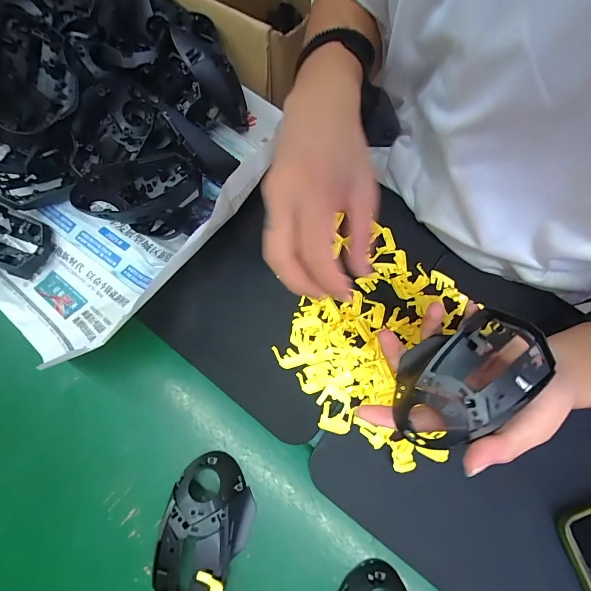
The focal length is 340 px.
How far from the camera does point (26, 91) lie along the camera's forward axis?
324 millimetres

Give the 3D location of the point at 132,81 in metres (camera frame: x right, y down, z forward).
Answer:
(-0.168, -0.221, 0.346)

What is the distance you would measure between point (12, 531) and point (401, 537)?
0.342 metres

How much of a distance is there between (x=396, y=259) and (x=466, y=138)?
0.141 m

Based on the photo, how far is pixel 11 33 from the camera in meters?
0.310

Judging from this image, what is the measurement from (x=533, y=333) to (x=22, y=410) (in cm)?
44.7

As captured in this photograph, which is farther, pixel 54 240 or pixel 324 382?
pixel 54 240

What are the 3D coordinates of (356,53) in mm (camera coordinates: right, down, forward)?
(48, -188, 260)

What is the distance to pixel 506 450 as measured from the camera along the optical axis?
8.55 inches

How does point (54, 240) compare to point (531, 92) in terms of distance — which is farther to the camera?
point (54, 240)

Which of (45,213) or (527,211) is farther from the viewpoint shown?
(45,213)

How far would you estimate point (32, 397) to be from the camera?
1.067 feet

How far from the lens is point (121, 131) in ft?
1.216

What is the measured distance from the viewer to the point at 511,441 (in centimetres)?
21.9

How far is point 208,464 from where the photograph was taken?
300 millimetres

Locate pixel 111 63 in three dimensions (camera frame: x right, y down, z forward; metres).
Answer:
(-0.190, -0.240, 0.347)

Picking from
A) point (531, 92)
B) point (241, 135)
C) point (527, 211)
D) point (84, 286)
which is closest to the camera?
point (531, 92)

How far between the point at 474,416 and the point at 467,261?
0.208 metres

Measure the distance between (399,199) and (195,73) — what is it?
0.870 ft

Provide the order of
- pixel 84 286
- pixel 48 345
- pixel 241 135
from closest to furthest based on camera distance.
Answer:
1. pixel 48 345
2. pixel 84 286
3. pixel 241 135

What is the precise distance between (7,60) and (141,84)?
0.115 metres

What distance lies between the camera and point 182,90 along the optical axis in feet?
1.274

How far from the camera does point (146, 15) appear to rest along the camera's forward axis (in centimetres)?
38.0
